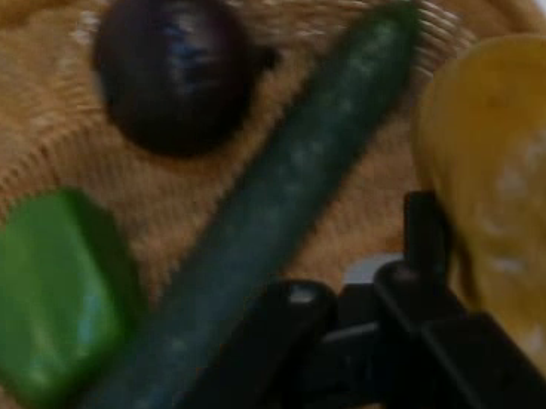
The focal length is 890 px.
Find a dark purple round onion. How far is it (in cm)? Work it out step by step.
Location: (175, 67)
Endpoints: (107, 9), (238, 125)
Apparent size = √((238 − 107)² + (125 − 9)²) = 175 px
Real size ≈ 7.5 cm
Depth = focal length × real size ÷ apparent size = 890 × 7.5 ÷ 175 = 38.1 cm
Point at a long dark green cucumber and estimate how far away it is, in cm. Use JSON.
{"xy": [282, 217], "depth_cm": 36.5}
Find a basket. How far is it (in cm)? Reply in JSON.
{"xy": [0, 111], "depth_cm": 43.2}
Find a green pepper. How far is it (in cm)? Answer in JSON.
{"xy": [42, 298], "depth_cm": 35.6}
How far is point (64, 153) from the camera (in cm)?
44.5
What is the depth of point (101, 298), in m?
0.36
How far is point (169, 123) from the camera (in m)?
0.38
